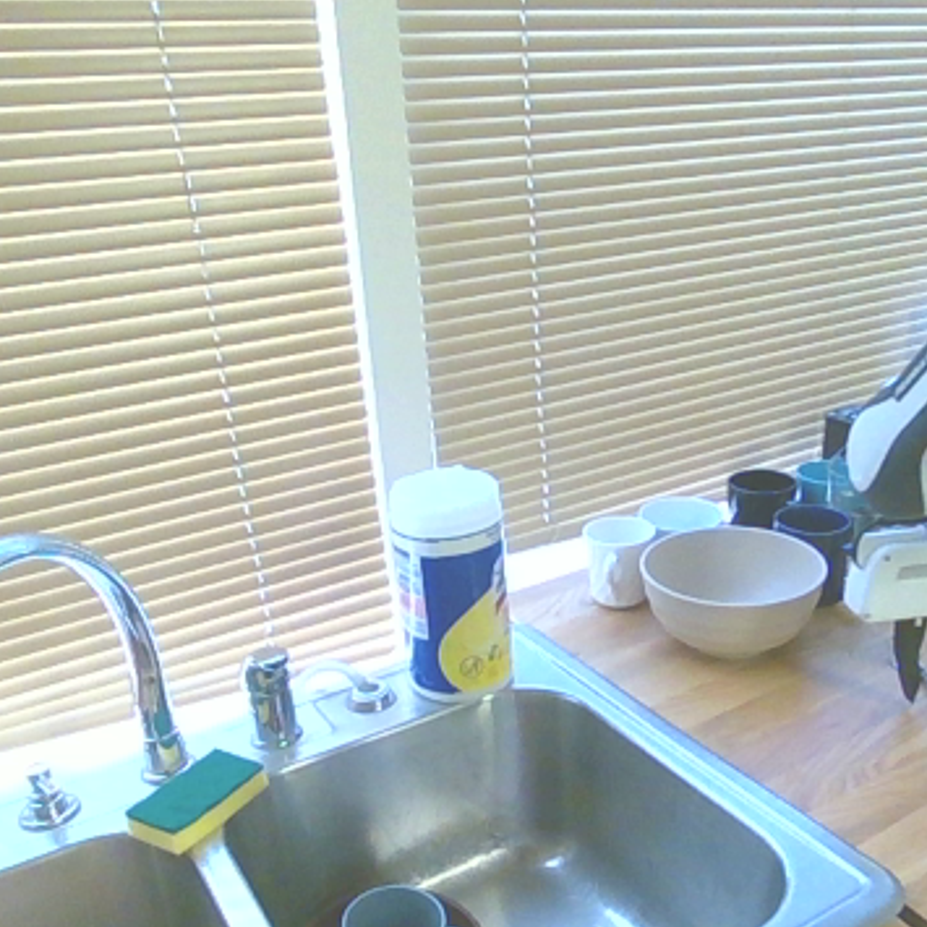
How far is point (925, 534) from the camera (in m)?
0.884
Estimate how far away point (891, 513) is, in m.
0.768
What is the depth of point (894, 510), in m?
0.765
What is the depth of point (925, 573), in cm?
89.3
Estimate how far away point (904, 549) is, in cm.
87.7
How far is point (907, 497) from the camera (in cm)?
75.3
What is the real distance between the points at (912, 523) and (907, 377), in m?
0.210
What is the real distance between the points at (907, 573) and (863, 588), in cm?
4.2
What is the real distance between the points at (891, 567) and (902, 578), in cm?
1.8
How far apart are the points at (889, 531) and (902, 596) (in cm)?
6.0
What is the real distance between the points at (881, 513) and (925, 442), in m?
0.082
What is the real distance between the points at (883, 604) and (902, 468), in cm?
19.8
